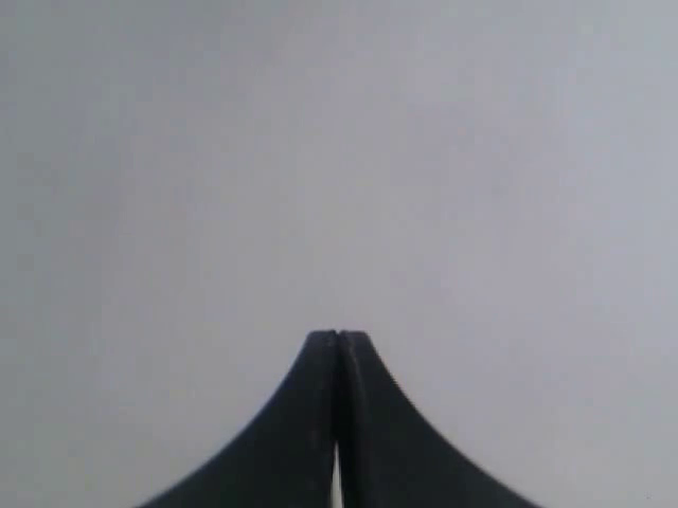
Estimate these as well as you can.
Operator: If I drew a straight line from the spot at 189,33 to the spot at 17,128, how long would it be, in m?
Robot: 0.168
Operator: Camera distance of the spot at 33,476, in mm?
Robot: 454
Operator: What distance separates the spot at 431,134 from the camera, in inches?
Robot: 18.2
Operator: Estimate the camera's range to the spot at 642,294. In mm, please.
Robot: 473
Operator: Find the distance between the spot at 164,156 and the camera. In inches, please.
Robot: 17.9
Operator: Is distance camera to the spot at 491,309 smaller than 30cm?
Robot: No
